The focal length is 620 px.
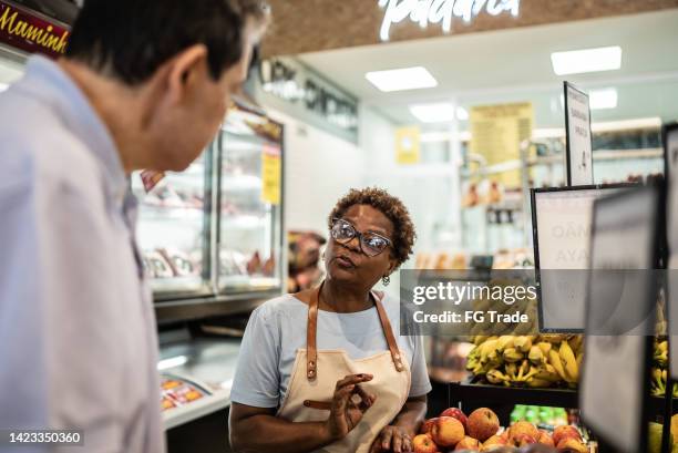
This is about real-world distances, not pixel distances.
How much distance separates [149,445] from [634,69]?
751 centimetres

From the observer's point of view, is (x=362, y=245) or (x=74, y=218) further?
(x=362, y=245)

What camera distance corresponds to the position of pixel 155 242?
4.23 metres

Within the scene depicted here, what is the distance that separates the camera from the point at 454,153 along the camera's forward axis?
8.30m

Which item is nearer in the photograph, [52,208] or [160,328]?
[52,208]

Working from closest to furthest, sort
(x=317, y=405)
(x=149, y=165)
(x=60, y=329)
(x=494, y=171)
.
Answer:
(x=60, y=329)
(x=149, y=165)
(x=317, y=405)
(x=494, y=171)

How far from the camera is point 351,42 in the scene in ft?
10.5

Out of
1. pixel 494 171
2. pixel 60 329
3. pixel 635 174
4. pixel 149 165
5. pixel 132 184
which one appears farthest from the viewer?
pixel 494 171

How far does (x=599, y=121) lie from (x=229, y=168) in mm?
5186

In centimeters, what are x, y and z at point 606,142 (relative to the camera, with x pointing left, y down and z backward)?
(-282, -89, -658)

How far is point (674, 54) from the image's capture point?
6793mm

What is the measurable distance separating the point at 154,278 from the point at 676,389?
2.79 metres

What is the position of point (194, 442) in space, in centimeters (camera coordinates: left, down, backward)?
(76, 114, -330)

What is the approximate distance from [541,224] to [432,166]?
659cm

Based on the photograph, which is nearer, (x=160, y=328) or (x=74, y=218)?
(x=74, y=218)

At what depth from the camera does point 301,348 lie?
213 cm

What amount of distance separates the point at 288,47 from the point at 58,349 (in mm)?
2989

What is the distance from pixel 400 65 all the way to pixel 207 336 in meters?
4.03

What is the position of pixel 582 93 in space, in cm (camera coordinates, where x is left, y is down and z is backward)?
(-92, -50, -236)

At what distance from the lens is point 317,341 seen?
2164 millimetres

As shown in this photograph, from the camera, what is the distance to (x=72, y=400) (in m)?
0.83

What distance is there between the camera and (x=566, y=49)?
646 centimetres

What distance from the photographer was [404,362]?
226cm
